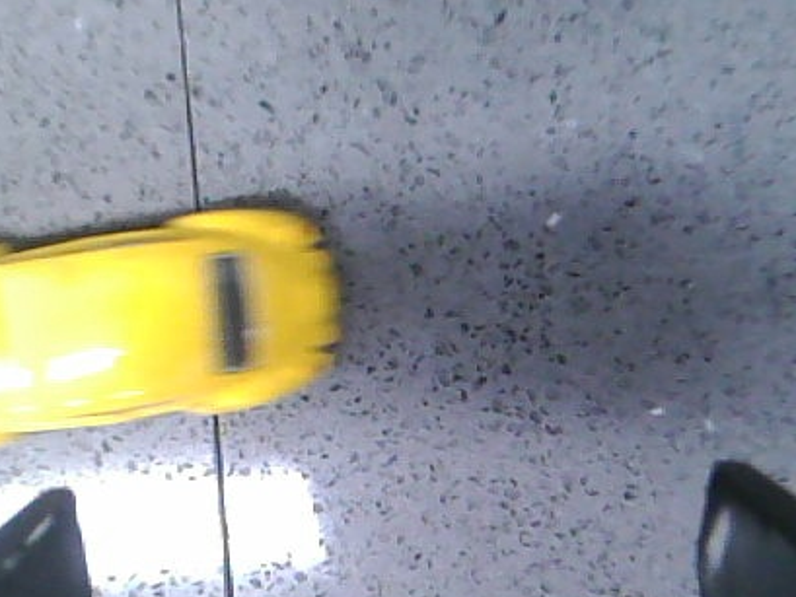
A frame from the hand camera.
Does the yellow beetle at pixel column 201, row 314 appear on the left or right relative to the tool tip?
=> left
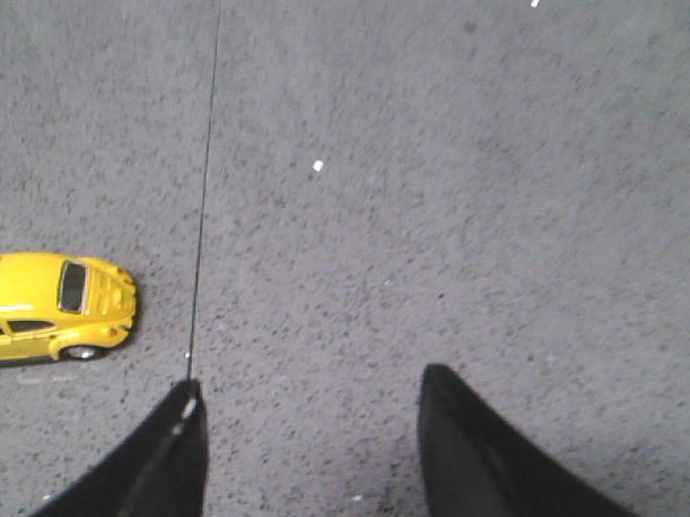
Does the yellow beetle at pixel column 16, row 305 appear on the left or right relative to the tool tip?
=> left
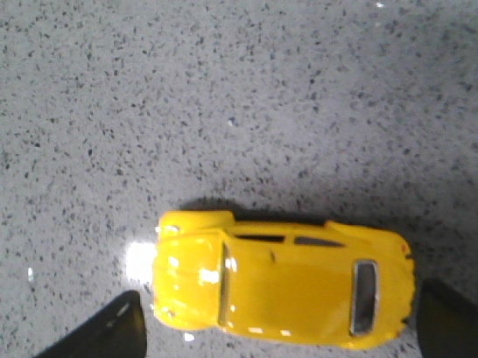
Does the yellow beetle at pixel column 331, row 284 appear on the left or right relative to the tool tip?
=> right
